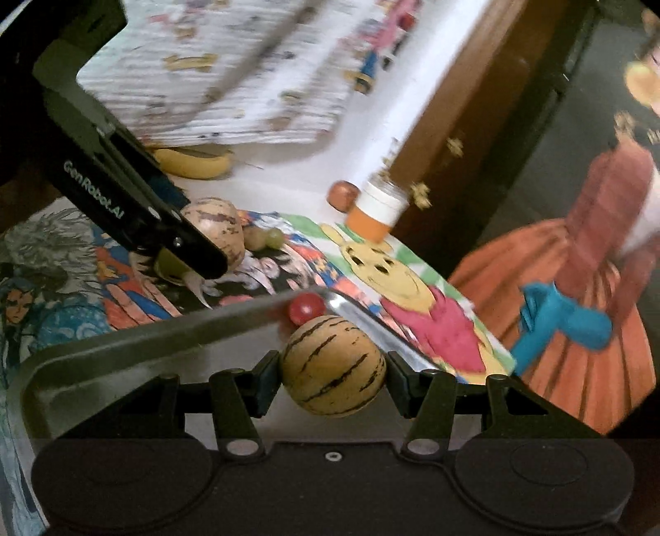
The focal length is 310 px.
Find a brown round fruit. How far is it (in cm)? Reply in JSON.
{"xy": [333, 369], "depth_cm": 12.2}
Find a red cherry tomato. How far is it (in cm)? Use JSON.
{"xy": [308, 306], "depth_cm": 25.5}
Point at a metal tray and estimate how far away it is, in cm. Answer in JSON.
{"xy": [83, 365], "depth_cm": 12.4}
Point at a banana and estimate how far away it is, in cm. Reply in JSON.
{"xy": [175, 162], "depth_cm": 37.1}
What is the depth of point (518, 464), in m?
0.043
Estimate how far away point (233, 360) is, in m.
0.195
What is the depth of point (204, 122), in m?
0.376
